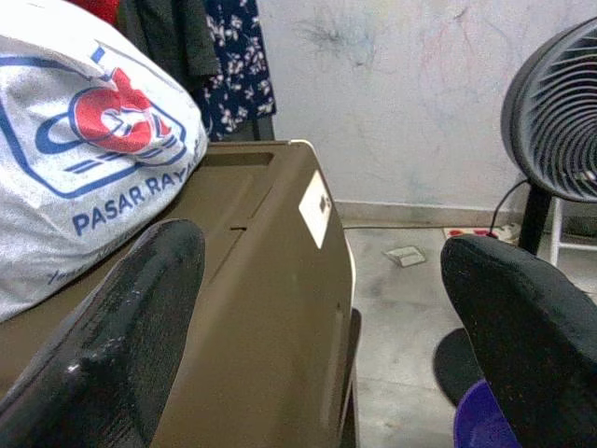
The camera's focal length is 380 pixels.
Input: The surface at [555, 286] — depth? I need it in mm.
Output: I'd estimate 67 mm.
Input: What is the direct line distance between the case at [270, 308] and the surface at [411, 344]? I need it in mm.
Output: 865 mm
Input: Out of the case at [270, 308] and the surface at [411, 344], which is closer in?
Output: The closer one is the case at [270, 308].
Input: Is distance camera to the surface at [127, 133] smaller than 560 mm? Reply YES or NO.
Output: YES
